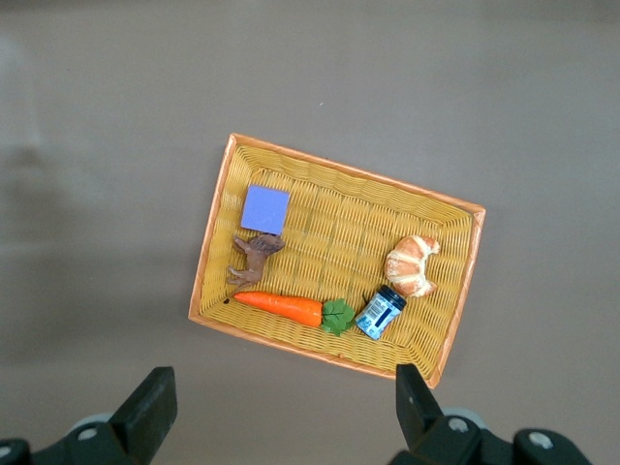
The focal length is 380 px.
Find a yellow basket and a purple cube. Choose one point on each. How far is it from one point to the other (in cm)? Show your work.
Yellow basket: at (350, 213), depth: about 59.4 cm
Purple cube: at (265, 205), depth: about 53.0 cm
Difference in the image plane: about 12.5 cm
Depth difference = 59.4 - 53.0 = 6.4 cm
Straight-line distance = sqrt(difference in the image plane^2 + depth difference^2) = sqrt(12.5^2 + 6.4^2) = 14.0 cm
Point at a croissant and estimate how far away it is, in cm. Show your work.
Location: (405, 262)
Edge pixels: (408, 296), (414, 236)
Apparent span = sqrt((414 - 408)^2 + (296 - 236)^2) = 60 px
True span: about 9.3 cm
Depth = focal length * true span / apparent span = 380 * 9.3 / 60 = 58.9 cm
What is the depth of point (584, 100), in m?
0.59
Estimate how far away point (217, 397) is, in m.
0.61
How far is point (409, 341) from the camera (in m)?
0.60
